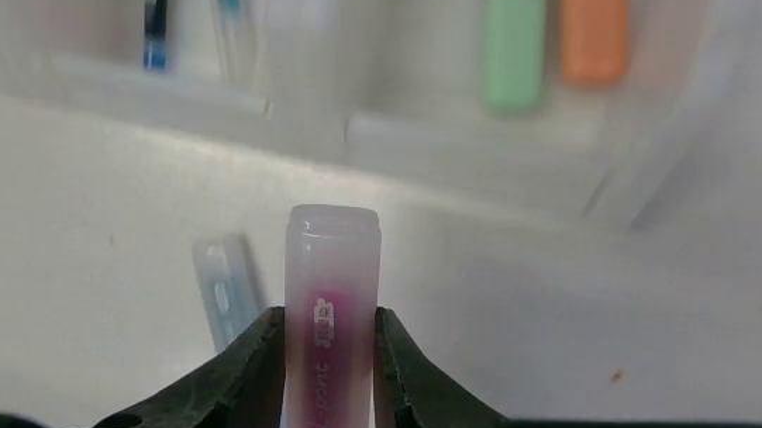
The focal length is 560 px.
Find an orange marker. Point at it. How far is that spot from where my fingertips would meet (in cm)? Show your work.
Where the fingertips would meet: at (328, 321), depth ≈ 14.9 cm
Orange marker: at (596, 2), depth ≈ 20.4 cm
Ahead = object depth − fingertip depth = 20.4 − 14.9 = 5.5 cm
Right of the fingertips ≈ 9.7 cm
Down from the fingertips ≈ -11.2 cm
Straight-line distance = √(ahead² + right² + down²) = √(5.5² + 9.7² + (-11.2)²) = 15.8 cm
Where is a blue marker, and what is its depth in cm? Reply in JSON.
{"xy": [155, 40], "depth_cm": 24.7}
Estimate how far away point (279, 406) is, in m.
0.129
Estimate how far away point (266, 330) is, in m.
0.122
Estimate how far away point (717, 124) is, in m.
0.217
